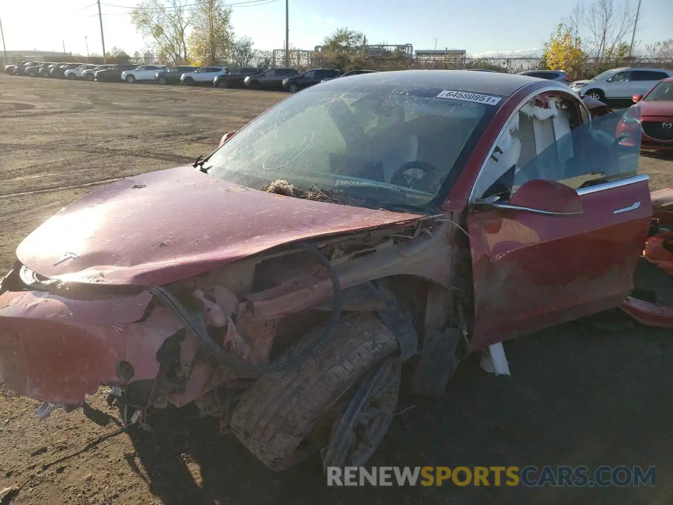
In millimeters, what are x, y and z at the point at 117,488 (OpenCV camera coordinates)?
(-934, 1004, 2180)

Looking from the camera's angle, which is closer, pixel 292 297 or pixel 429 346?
pixel 292 297

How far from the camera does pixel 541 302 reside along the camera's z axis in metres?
2.79

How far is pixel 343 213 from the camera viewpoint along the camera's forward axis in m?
2.25

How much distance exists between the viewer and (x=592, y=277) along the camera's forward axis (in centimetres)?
301

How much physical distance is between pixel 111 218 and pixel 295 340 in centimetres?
100

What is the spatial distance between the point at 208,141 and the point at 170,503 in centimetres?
978

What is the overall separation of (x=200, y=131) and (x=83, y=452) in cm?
1111

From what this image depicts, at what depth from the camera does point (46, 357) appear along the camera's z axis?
68.6 inches

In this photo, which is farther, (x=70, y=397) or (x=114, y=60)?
(x=114, y=60)

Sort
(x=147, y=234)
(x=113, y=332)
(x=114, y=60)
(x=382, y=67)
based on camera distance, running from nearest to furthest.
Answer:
(x=113, y=332)
(x=147, y=234)
(x=382, y=67)
(x=114, y=60)

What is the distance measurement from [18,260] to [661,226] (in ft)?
17.0

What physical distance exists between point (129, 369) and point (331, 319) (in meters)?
0.75

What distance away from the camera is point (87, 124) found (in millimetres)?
13492

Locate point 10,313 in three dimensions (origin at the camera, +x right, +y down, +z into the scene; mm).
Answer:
(-1136, 213, 1785)

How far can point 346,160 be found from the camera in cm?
274

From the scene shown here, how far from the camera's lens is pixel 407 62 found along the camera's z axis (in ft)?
131

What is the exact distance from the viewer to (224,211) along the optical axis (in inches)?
89.4

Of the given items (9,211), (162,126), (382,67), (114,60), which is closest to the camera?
(9,211)

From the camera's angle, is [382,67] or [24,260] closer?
[24,260]

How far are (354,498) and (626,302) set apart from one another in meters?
2.61

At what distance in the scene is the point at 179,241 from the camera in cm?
197

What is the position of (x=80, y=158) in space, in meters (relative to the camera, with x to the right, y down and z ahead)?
(-4.50, -1.66, 9.02)
